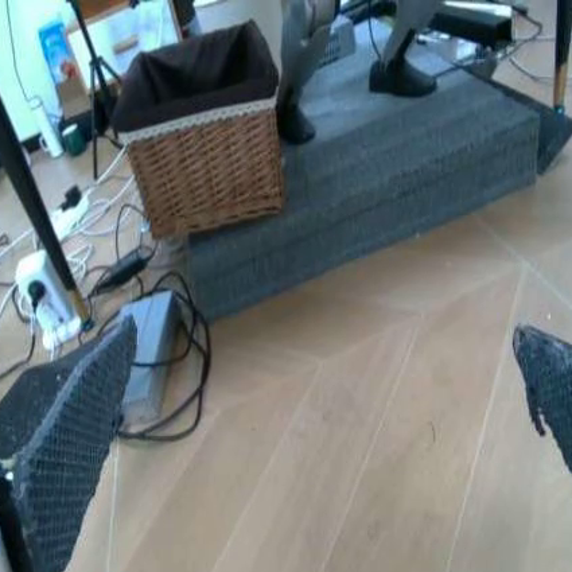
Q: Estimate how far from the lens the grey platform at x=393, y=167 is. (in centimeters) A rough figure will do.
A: Looks like 92 centimeters.
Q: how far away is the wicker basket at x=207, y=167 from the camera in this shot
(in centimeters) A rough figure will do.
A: It's roughly 86 centimeters from the lens.
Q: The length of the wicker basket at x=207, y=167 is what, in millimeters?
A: 283 millimeters or so.
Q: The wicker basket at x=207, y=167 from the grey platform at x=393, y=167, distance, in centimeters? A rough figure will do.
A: Around 39 centimeters, point to point.
